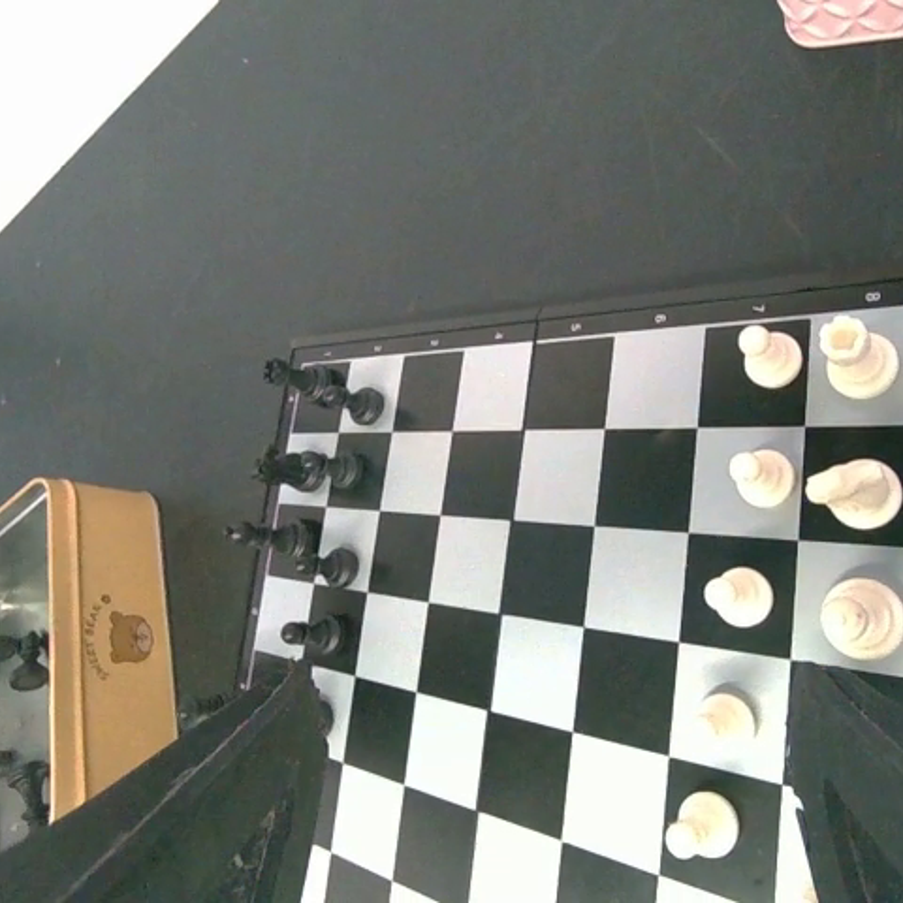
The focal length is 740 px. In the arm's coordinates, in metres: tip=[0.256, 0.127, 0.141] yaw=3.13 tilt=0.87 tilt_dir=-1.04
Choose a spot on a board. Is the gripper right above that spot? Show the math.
Board: at (544, 516)
Going straight down, the gripper lands at: (793, 678)
Offset right in the picture ≈ -0.076 m
Offset up in the picture ≈ 0.051 m
Picture right, in the arm's axes = (cos(yaw), sin(yaw)) = (cos(3.13), sin(3.13)) = (-1.000, 0.012)
Picture up, in the arm's axes = (-sin(yaw), cos(yaw)) = (-0.012, -1.000)
Move = offset right * picture right + offset up * picture up = -0.076 * (-1.000, 0.012) + 0.051 * (-0.012, -1.000) = (0.075, -0.052) m
New position = tip + move = (0.256, 0.127) + (0.075, -0.052) = (0.331, 0.075) m
Length of the move = sqrt(0.075^2 + (-0.052)^2) = 0.091 m
Lined up (within 0.02 m)? 0.091 >= 0.02, so no
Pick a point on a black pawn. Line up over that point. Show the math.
Black pawn: at (322, 638)
Going straight down, the gripper lands at: (793, 678)
Offset right in the picture ≈ -0.174 m
Offset up in the picture ≈ 0.012 m
Picture right, in the arm's axes = (cos(yaw), sin(yaw)) = (cos(3.13), sin(3.13)) = (-1.000, 0.012)
Picture up, in the arm's axes = (-sin(yaw), cos(yaw)) = (-0.012, -1.000)
Move = offset right * picture right + offset up * picture up = -0.174 * (-1.000, 0.012) + 0.012 * (-0.012, -1.000) = (0.174, -0.014) m
New position = tip + move = (0.256, 0.127) + (0.174, -0.014) = (0.430, 0.113) m
Length of the move = sqrt(0.174^2 + (-0.014)^2) = 0.175 m
Lined up before the move (within 0.02 m)? 0.175 >= 0.02, so no
